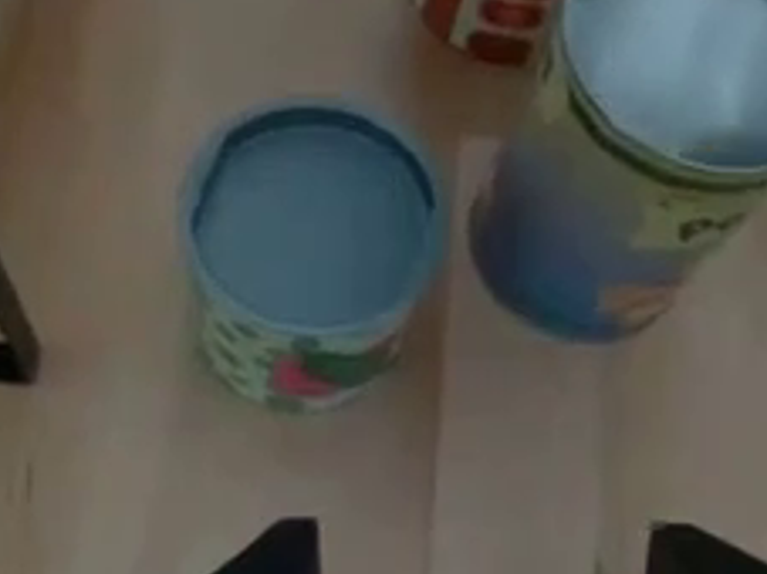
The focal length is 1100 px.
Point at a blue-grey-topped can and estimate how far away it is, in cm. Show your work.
Location: (309, 211)
Edges: (312, 102), (312, 410)
Size in pixels = 410 - 102 = 308 px
True size ≈ 7.9 cm
Distance from the camera = focal length · true size / size in pixels = 1100 · 7.9 / 308 = 28.2 cm
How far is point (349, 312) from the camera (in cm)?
26.1
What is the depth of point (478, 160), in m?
0.34
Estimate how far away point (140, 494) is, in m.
0.29
